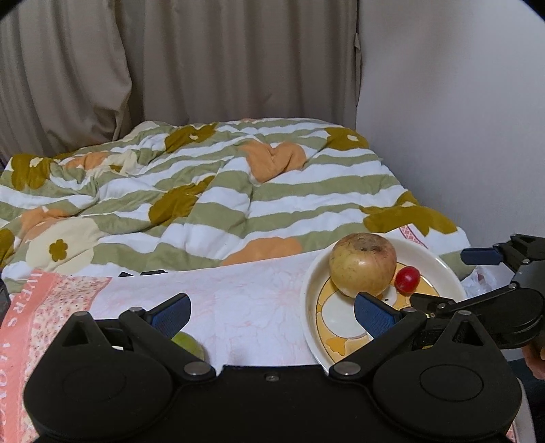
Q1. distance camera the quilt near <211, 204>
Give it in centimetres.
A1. 60.3 cm

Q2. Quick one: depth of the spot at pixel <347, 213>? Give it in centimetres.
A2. 57.8 cm

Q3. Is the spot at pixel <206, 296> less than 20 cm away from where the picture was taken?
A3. no

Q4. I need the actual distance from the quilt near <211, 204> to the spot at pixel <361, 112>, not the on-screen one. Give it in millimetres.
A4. 955 mm

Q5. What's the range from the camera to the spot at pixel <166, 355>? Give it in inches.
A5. 2.6 in

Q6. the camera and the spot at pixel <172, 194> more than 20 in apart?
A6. yes

